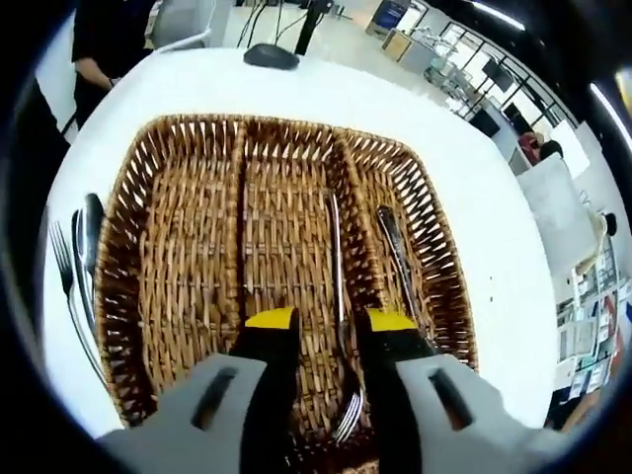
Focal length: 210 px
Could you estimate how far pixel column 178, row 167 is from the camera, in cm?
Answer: That's 14.7 cm.
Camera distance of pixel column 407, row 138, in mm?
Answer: Depth: 301 mm.
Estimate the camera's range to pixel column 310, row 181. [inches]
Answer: Somewhere near 7.3 in.
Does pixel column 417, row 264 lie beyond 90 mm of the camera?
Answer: yes
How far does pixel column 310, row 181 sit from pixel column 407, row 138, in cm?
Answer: It's about 20.8 cm.
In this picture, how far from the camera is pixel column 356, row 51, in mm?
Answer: Roughly 3091 mm.
